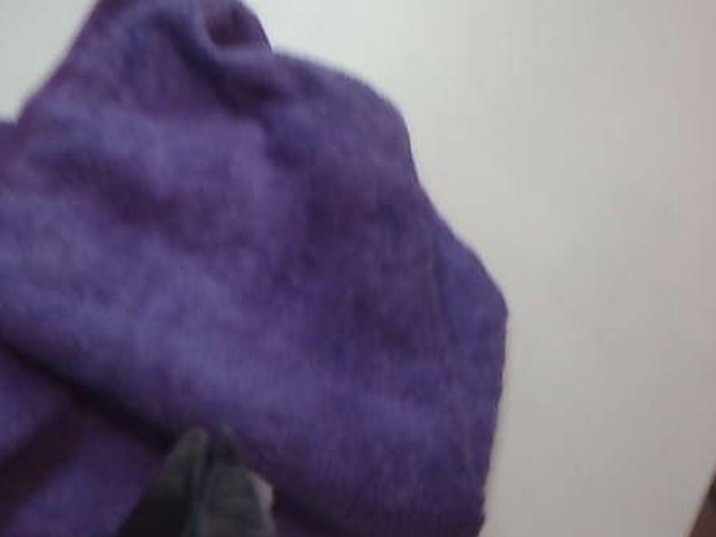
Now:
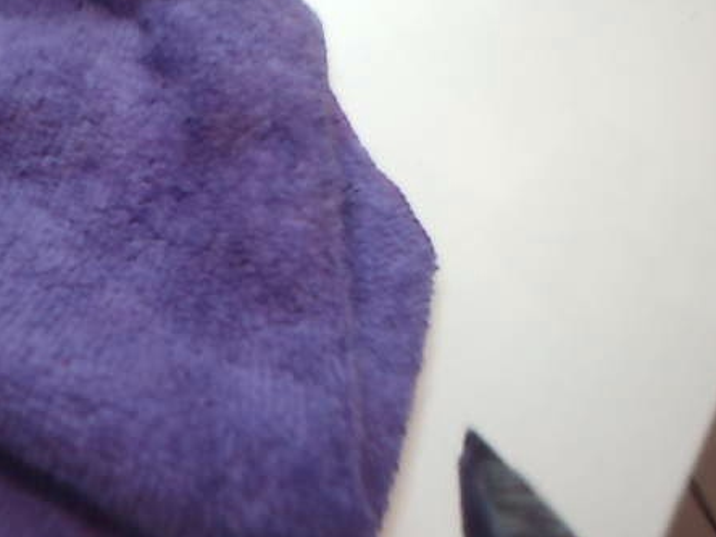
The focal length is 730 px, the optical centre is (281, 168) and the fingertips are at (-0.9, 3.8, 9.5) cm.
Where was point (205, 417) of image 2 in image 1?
[359, 429]
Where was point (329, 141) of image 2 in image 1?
[423, 218]
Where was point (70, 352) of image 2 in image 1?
[260, 383]
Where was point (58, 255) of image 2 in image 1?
[229, 310]
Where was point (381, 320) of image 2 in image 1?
[468, 356]
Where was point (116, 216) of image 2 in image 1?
[263, 278]
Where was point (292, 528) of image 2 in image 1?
[430, 506]
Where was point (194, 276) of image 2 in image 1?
[329, 325]
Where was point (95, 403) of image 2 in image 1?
[287, 420]
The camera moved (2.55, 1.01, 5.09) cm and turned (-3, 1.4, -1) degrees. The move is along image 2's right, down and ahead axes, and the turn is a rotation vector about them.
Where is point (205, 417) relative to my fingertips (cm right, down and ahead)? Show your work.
In image 1: (359, 429)
Lens distortion: small
Without the rotation = (359, 429) rotated by (3, -1.4, 1) degrees = (336, 387)
Disparity in x = 336 - 205 = 131 px
Pixels from centre = 336 - 281 = 55 px
Depth = (focal length × move right - pixels from centre × move ahead) / disparity = (730 × 2.55 - 55 × 5.09) / 131 = (1861.5 - 279.95) / 131 = 1581.55 / 131 = 12.1 cm
Right of the camera = (x - centre x) × depth / focal length = (205 - 281) × 12.1 / 730 = -1.3 cm
Down from the camera = (y - centre y) × depth / focal length = (417 - 168) × 12.1 / 730 = 4.1 cm
From the fingertips = (right, down, depth) - fingertips = (-1.3, 4.1, 12.1) - (-0.9, 3.8, 9.5) = (-0.4, 0.3, 2.6) cm
Between the fingers? no
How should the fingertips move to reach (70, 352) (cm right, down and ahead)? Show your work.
In image 1: (260, 383)
Lens distortion: small
Without the rotation = (260, 383) rotated by (3, -1.4, 1) degrees = (239, 342)
Disparity in x = 239 - 70 = 169 px
Pixels from centre = 239 - 281 = -42 px
Depth = (focal length × move right - pixels from centre × move ahead) / disparity = (730 × 2.55 - (-42) × 5.09) / 169 = (1861.5 - (-213.78)) / 169 = 2075.28 / 169 = 12.3 cm
Right of the camera = (x - centre x) × depth / focal length = (70 - 281) × 12.3 / 730 = -3.6 cm
Down from the camera = (y - centre y) × depth / focal length = (352 - 168) × 12.3 / 730 = 3.1 cm
From the fingertips = (right, down, depth) - fingertips = (-3.6, 3.1, 12.3) - (-0.9, 3.8, 9.5) = (-2.7, -0.7, 2.8) cm
Between the fingers? no
